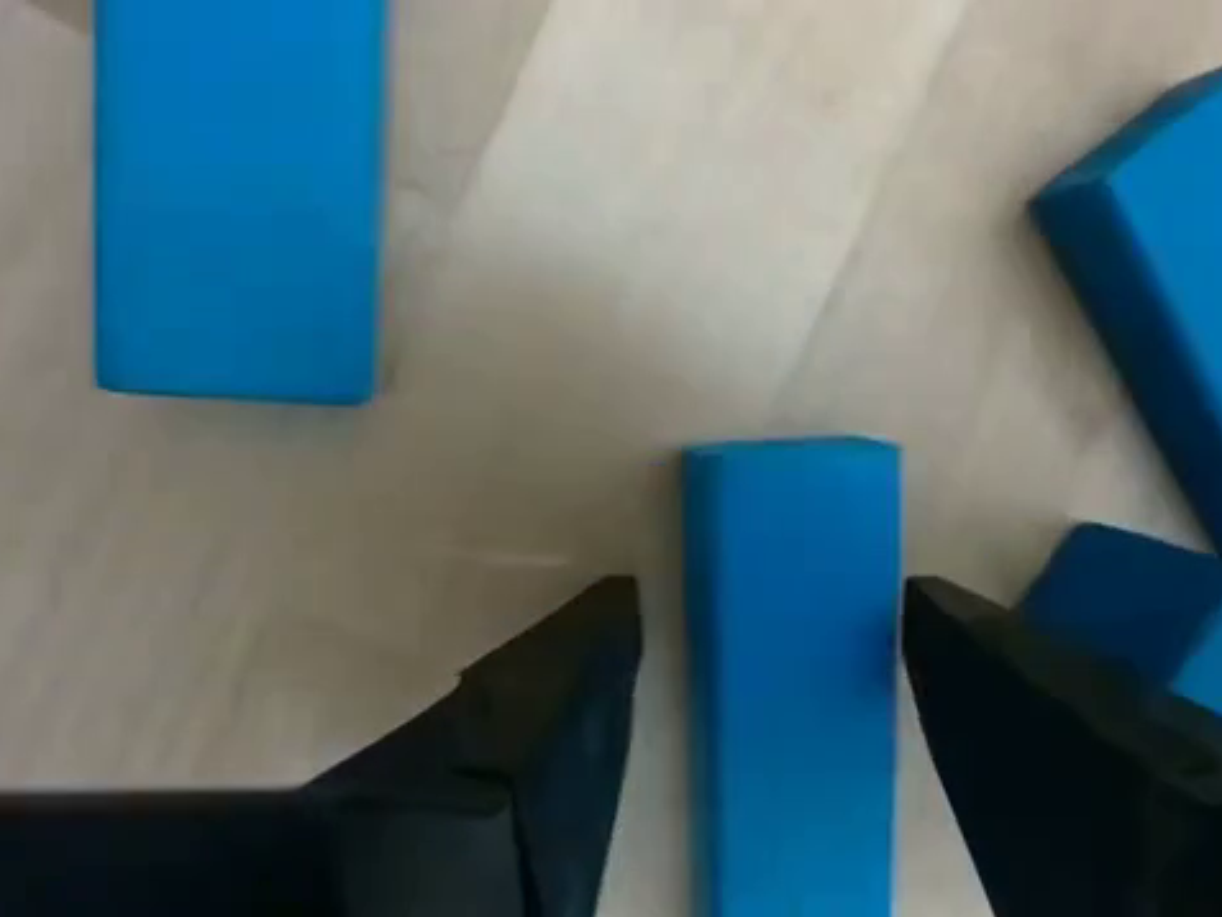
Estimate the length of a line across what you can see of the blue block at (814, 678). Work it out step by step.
Physical size ≈ 2.4 cm
Endpoints: (690, 678), (895, 678)
Apparent size = 895 - 690 = 205 px
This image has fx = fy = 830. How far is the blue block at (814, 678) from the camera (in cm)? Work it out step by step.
Distance = focal length * physical size / apparent size = 830 * 2.4 / 205 = 9.7 cm
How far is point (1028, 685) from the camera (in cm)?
7.5
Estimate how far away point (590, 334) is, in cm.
9.4
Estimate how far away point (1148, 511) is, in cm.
11.5
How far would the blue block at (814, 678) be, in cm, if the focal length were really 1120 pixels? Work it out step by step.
Distance = focal length * physical size / apparent size = 1120 * 2.4 / 205 = 13.1 cm
